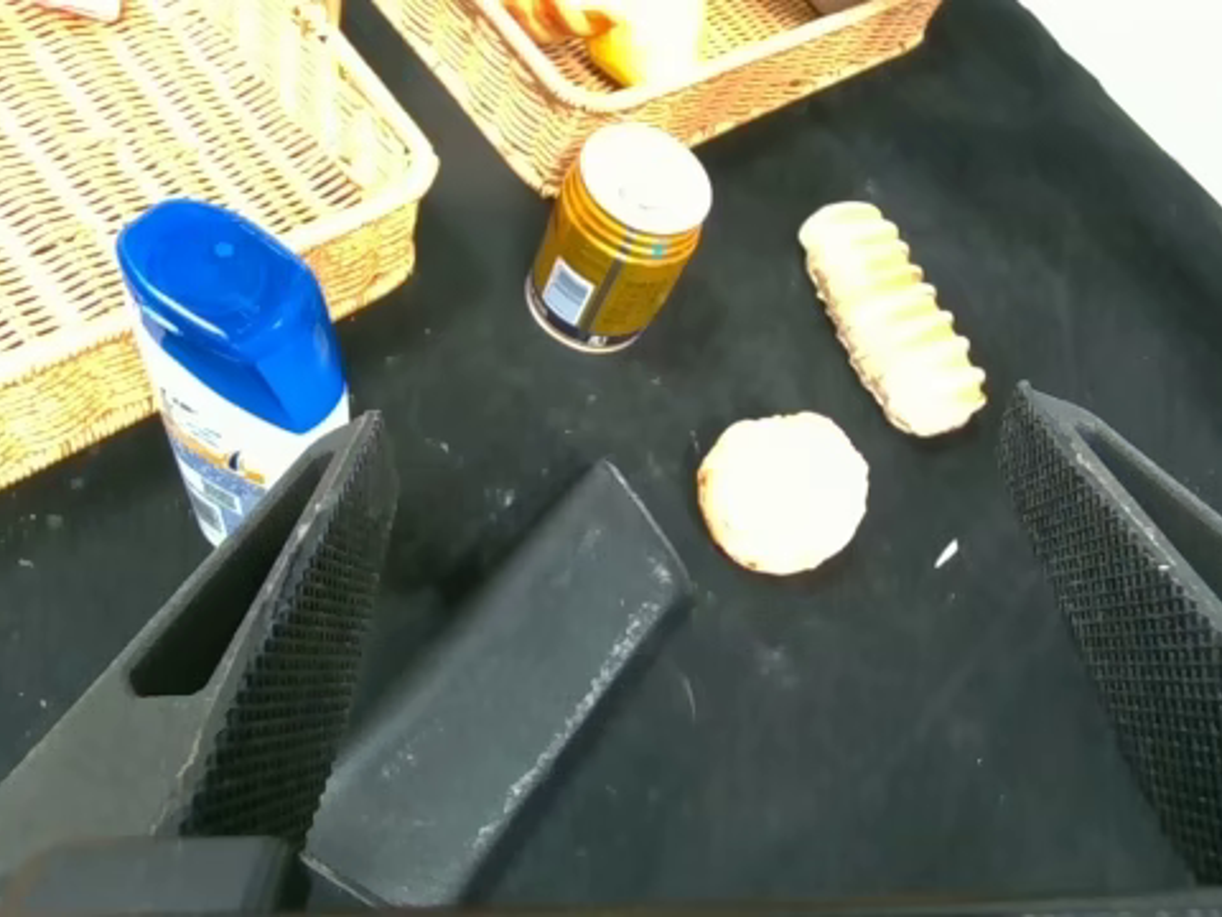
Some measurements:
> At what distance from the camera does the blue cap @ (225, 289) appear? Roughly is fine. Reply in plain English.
184 millimetres.
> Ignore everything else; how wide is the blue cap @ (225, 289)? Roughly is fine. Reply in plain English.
About 36 millimetres, judging by the image.
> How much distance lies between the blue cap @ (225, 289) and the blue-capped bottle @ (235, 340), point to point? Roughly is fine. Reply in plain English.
It's about 12 millimetres.
